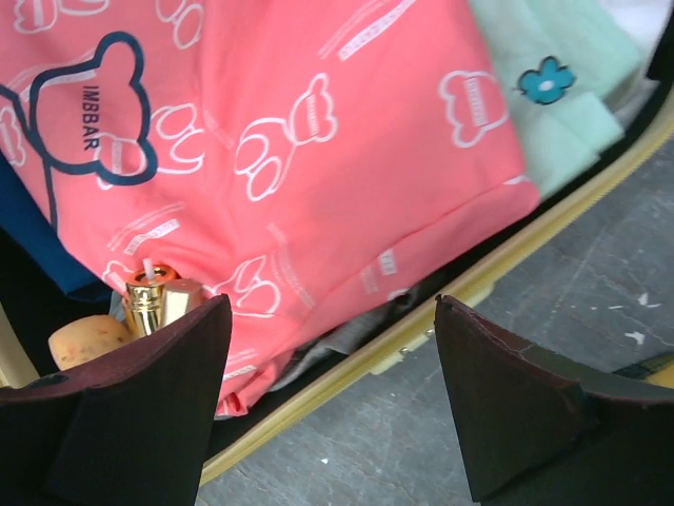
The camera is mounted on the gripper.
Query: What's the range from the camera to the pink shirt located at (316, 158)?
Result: 7.3 in
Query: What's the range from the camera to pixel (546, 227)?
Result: 6.8 in
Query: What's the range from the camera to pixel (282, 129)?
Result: 7.8 in
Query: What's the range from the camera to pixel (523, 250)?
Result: 6.9 in
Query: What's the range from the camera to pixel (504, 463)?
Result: 3.5 in
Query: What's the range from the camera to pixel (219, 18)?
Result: 7.8 in
